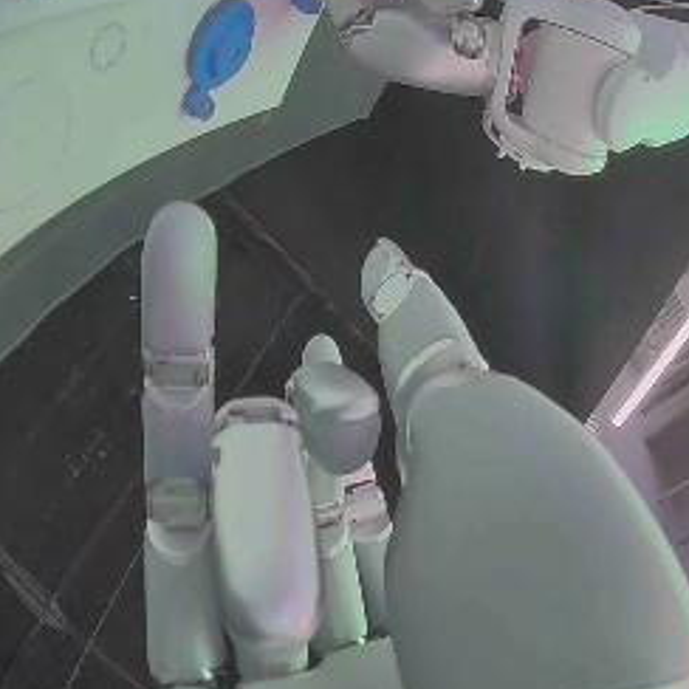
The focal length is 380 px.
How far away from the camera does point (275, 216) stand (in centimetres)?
105.4

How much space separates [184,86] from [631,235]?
1282 millimetres

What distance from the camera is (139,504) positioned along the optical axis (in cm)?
68.7

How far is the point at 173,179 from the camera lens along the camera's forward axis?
1.133ft

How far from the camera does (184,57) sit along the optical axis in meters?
0.25

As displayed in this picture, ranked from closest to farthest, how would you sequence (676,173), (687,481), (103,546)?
(103,546) < (676,173) < (687,481)

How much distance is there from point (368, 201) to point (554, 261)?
0.59m

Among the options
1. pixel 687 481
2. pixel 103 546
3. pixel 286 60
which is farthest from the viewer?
pixel 687 481

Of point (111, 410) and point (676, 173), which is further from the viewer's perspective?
point (676, 173)

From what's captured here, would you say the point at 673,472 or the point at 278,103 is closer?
the point at 278,103

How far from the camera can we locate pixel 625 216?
98.0 cm

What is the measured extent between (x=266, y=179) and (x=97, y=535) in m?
0.79

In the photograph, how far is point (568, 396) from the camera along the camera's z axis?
1.19m

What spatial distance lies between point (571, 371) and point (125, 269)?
53.68 inches

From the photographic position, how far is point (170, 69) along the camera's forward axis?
24.3 centimetres

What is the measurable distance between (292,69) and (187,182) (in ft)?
0.50

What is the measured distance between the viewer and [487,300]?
1.12 metres

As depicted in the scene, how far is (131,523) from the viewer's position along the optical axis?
66.2cm

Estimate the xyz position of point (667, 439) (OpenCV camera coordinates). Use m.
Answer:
(2.373, 0.509, 2.089)

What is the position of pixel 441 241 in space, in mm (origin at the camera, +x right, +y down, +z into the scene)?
(272, -242, 1063)

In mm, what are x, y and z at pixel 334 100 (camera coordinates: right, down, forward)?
(-27, -317, 585)

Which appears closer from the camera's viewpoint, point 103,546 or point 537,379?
point 103,546

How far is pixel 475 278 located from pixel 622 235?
1.710 feet
